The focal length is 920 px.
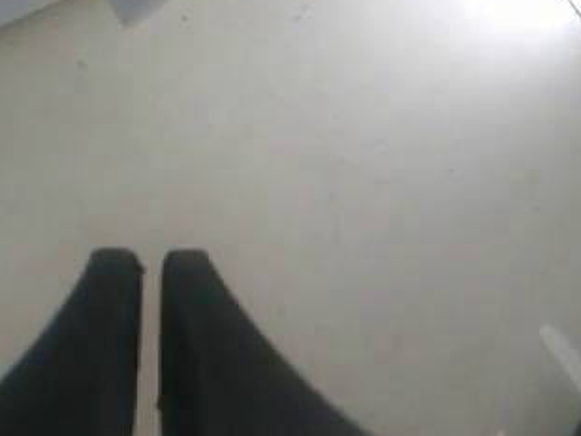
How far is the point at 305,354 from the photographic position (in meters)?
0.483

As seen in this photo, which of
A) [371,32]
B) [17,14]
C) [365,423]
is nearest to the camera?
[17,14]

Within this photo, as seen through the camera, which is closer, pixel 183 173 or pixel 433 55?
pixel 183 173

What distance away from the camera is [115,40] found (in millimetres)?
478

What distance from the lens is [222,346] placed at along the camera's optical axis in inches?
3.68

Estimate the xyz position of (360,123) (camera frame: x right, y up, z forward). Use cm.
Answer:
(4.3, 5.8, 57.5)

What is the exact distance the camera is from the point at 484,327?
22.60 inches

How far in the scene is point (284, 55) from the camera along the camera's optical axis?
55.7 cm

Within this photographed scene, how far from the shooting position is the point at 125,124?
1.520 ft

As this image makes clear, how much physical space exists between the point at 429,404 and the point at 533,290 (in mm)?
132

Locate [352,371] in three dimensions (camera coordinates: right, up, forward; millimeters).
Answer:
(31, -78, 499)

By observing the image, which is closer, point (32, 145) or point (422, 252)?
point (32, 145)

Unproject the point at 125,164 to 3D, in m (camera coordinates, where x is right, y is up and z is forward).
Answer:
(-0.082, 0.026, 0.454)

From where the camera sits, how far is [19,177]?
0.416 metres

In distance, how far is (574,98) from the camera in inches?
28.97

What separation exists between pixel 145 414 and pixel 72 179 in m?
0.112

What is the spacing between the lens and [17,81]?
0.432 m

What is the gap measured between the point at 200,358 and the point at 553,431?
0.522 meters

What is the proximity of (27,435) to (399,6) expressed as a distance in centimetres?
60.6

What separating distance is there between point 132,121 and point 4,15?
0.296 ft

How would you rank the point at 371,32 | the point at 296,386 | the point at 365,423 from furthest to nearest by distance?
the point at 371,32 → the point at 365,423 → the point at 296,386

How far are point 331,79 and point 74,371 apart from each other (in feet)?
1.648
